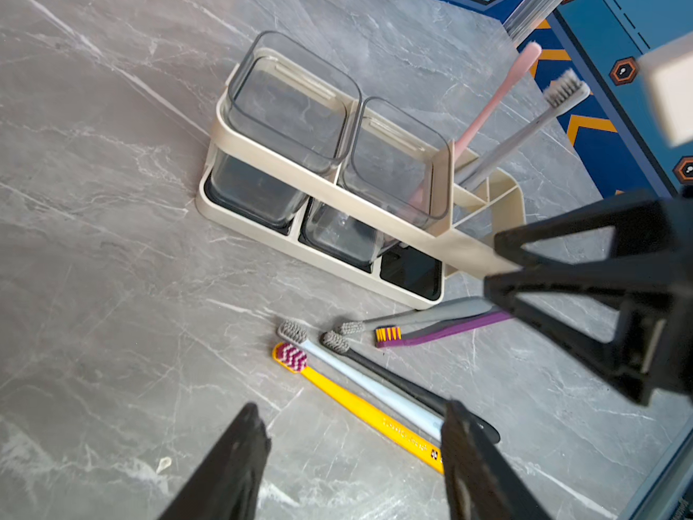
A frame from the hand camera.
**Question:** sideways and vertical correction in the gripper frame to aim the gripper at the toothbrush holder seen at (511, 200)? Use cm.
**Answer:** 12.3 to the right and 2.5 down

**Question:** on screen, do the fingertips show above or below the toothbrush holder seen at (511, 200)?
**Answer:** below

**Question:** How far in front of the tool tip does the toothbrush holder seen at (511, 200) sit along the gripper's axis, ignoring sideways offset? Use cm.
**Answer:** 19.3

